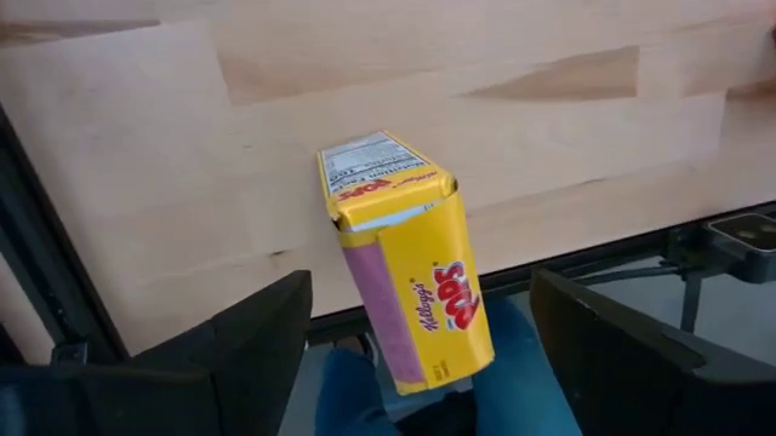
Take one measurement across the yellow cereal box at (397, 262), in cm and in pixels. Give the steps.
True size ≈ 3.7 cm
Opposite edges: (354, 277), (467, 239)
Apparent size = √((467 - 354)² + (277 - 239)²) = 119 px
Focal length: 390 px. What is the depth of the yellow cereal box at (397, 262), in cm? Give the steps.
Distance from the camera = focal length · true size / apparent size = 390 · 3.7 / 119 = 12.1 cm
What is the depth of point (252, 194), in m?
0.229
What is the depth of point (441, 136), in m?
0.239
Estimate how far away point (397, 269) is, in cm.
11.8
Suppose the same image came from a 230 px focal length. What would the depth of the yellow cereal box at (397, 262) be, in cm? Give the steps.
Distance from the camera = focal length · true size / apparent size = 230 · 3.7 / 119 = 7.2 cm
